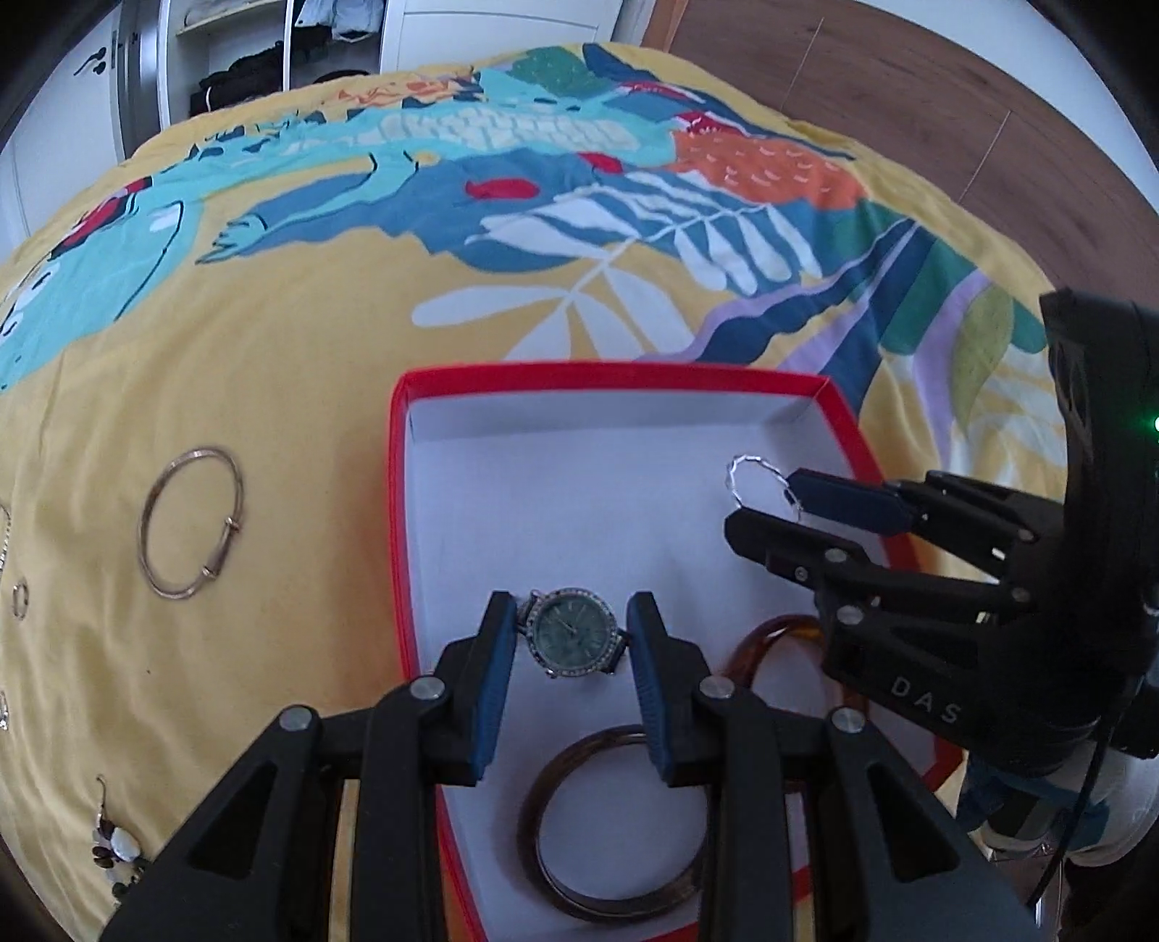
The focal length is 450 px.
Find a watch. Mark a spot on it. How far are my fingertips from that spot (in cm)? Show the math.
Where the fingertips would meet: at (573, 605), depth ≈ 13.1 cm
Watch: at (573, 635), depth ≈ 11.0 cm
Forward = object depth - fingertip depth = 11.0 - 13.1 = -2.1 cm
Right of the fingertips ≈ 0.0 cm
Down from the fingertips ≈ 0.3 cm
Straight-line distance = sqrt(forward^2 + right^2 + down^2) = sqrt((-2.1)^2 + 0.0^2 + 0.3^2) = 2.1 cm
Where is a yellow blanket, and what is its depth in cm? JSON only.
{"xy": [243, 289], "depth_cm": 19.7}
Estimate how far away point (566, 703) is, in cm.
13.7
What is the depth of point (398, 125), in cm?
37.1
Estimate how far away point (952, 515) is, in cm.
12.0
